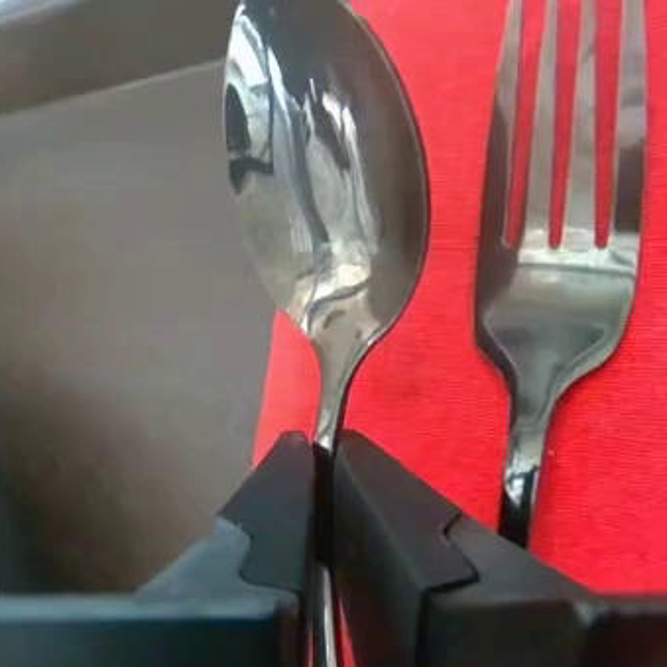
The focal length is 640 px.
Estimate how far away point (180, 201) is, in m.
0.156
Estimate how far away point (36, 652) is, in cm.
3.6
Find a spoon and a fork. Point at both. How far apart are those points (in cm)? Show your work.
Spoon: pixel (327, 170), depth ~ 10.0 cm
Fork: pixel (555, 288), depth ~ 10.3 cm
Offset across the image ~ 4.1 cm
Depth offset = 10.3 - 10.0 = 0.3 cm
Total distance = sqrt(offset across the image**2 + depth offset**2) = sqrt(4.1**2 + 0.3**2) = 4.1 cm
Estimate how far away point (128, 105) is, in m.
0.171
